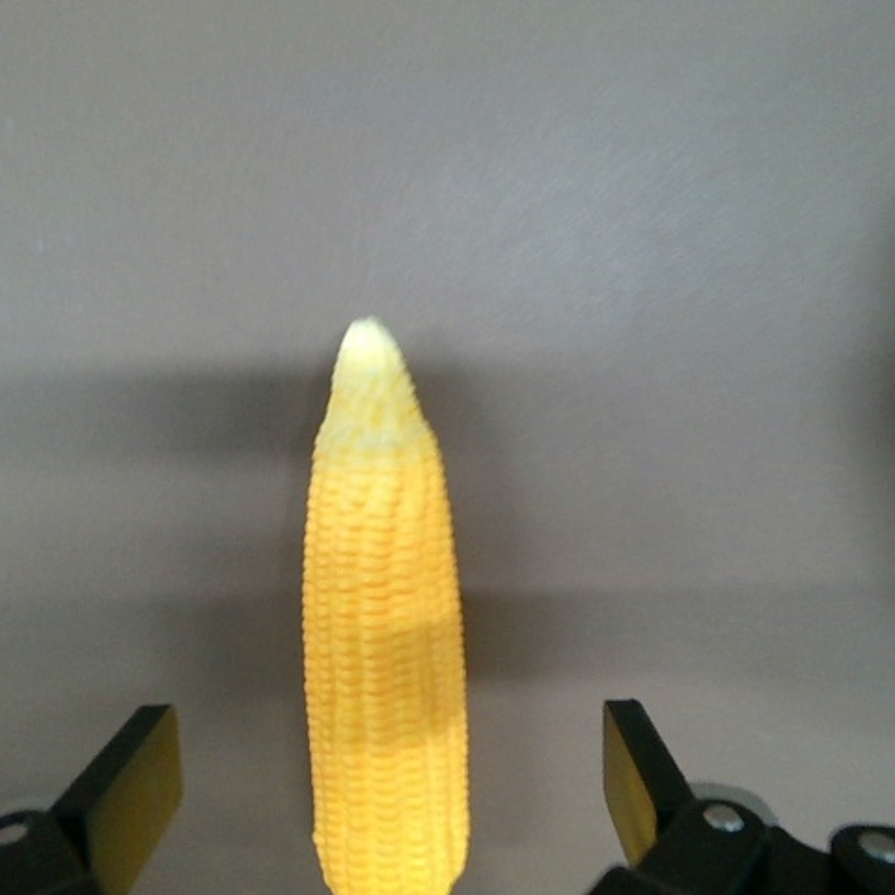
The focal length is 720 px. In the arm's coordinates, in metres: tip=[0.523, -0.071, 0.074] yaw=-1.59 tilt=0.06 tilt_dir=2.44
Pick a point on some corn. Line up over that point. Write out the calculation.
Corn: pixel (385, 657)
Spot straight below the gripper: (404, 651)
Offset right in the image ≈ -0.005 m
Offset up in the image ≈ -0.001 m
Image right, in the arm's axes = (cos(yaw), sin(yaw)) = (cos(-1.59), sin(-1.59)) = (-0.019, -1.000)
Image up, in the arm's axes = (-sin(yaw), cos(yaw)) = (1.000, -0.019)
Move = offset right × image right + offset up × image up = -0.005 × (-0.019, -1.000) + (-0.001) × (1.000, -0.019) = (-0.001, 0.005) m
Target = tip + move = (0.523, -0.071) + (-0.001, 0.005) = (0.522, -0.066) m
Length of the move = √((-0.001)² + 0.005²) = 0.005 m
Lined up already (within 0.02 m)? 0.005 < 0.02, so yes
